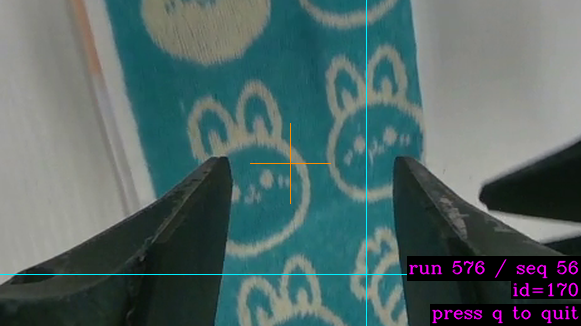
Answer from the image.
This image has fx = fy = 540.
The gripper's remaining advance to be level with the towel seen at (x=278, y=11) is 0.084 m.
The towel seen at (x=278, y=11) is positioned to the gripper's left.
